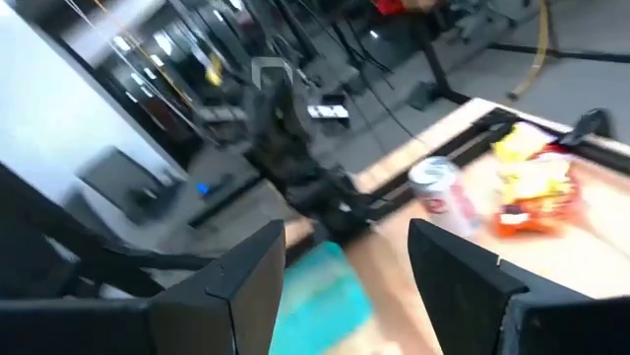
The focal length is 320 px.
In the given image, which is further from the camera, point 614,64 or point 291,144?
point 614,64

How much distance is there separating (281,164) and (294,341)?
0.25 meters

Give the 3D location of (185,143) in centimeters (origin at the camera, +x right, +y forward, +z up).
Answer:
(-148.6, 348.9, 37.3)

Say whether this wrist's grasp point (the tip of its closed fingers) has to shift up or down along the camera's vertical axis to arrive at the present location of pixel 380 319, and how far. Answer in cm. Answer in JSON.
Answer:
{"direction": "down", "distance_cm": 18.2}

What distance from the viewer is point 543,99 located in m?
1.93

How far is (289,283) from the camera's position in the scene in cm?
54.5

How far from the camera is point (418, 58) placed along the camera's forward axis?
3614mm

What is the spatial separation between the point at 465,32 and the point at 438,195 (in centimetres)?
357.4

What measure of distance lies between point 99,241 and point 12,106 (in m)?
3.26

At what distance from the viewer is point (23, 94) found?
2.74 metres

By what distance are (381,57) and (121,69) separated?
2671mm

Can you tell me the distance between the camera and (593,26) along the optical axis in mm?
2222

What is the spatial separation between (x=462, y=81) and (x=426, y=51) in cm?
51.3

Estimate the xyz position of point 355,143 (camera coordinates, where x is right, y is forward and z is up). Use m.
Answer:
(0.314, 2.884, 0.307)

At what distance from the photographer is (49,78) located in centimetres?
281.1

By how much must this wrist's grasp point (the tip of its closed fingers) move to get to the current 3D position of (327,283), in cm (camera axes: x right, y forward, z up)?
(0.0, 44.5, -16.5)

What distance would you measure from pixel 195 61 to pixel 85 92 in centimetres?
103.7

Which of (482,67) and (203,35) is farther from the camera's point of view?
(203,35)

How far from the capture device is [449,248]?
3.17 inches

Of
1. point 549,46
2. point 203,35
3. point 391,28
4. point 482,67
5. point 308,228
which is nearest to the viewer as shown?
point 308,228

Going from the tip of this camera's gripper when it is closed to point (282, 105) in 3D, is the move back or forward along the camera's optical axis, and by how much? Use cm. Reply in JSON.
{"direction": "forward", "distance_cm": 24.0}

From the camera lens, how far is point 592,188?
16.42 inches

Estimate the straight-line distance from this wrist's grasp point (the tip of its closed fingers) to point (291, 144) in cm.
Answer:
30.6

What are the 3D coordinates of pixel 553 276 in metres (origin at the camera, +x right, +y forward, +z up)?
(0.269, 0.365, -0.114)

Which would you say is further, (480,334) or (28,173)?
(28,173)

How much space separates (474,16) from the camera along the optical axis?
3304 mm

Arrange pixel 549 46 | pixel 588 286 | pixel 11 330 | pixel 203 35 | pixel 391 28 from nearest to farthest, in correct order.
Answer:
pixel 11 330 → pixel 588 286 → pixel 549 46 → pixel 203 35 → pixel 391 28
